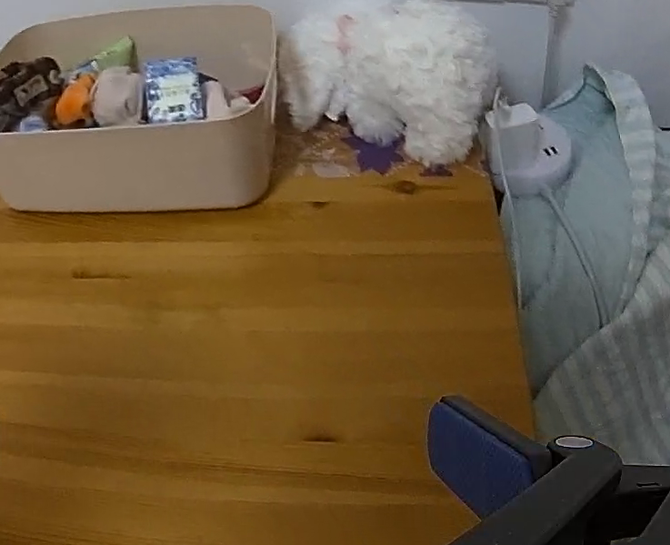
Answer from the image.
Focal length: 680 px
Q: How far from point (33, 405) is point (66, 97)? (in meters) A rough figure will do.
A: 0.30
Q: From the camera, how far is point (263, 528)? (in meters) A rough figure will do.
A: 0.45
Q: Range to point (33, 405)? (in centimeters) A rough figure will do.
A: 51
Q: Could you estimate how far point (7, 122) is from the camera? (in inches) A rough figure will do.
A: 23
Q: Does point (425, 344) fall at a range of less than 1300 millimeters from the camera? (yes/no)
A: yes
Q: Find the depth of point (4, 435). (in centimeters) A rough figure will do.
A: 49
